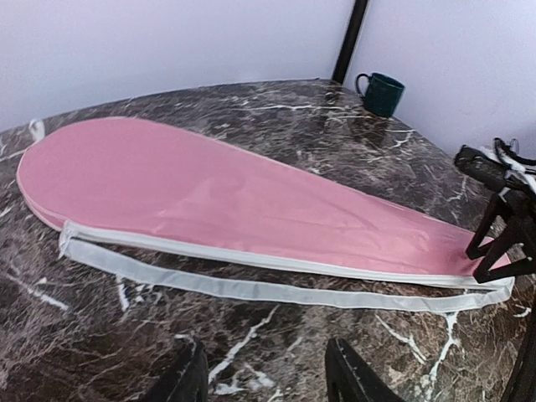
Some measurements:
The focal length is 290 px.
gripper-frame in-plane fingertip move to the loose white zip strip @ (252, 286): Left 0.011 m, then down 0.084 m
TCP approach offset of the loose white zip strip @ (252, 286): 0.137 m
